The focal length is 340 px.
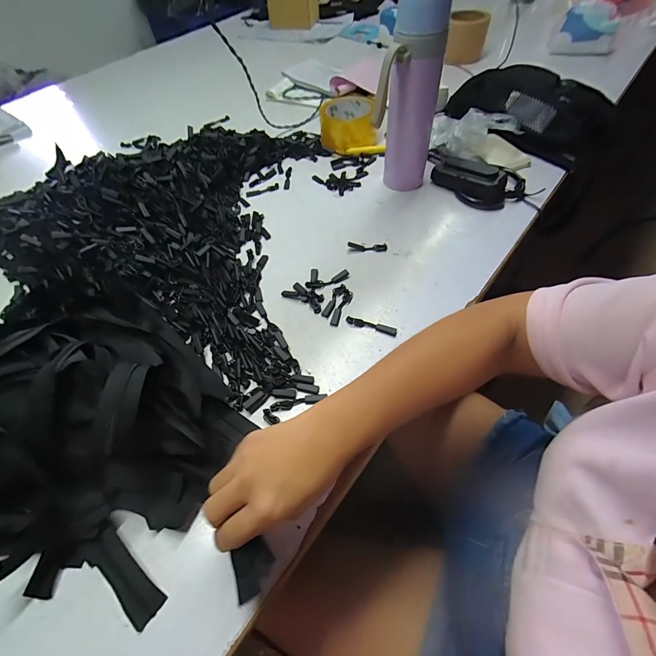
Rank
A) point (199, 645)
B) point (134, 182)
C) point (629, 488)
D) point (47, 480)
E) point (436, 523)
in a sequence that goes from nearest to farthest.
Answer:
point (629, 488) < point (199, 645) < point (47, 480) < point (436, 523) < point (134, 182)

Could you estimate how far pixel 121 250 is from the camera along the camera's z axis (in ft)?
1.389

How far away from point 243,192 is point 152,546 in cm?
49.6

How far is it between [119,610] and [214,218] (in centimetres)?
44.6

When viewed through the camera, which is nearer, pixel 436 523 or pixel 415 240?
pixel 436 523

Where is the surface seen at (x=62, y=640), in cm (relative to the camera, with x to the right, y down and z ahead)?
(-19.8, 23.3, 25.2)

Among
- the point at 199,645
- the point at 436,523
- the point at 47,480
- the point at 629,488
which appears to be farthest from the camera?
the point at 436,523

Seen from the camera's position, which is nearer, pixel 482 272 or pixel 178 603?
pixel 178 603

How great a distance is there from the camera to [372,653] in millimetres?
342

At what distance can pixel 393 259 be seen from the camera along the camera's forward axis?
0.461 meters

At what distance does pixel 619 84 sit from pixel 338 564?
127.4 cm

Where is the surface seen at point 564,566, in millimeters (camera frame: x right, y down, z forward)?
(149, 151, 213)

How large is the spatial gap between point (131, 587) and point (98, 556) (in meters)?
0.039

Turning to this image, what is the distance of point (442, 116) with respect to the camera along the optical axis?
0.654m

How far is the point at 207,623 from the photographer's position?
25.5 cm

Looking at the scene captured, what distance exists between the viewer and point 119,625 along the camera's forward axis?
256 millimetres

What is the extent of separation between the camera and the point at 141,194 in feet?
1.540

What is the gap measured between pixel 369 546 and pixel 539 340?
1.000ft

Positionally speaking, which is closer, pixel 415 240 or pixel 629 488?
pixel 629 488

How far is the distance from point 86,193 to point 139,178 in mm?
70

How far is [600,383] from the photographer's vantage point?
0.249m

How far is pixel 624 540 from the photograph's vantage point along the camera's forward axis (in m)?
0.200

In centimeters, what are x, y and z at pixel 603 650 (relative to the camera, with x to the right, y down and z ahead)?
(14.4, 16.9, 17.7)
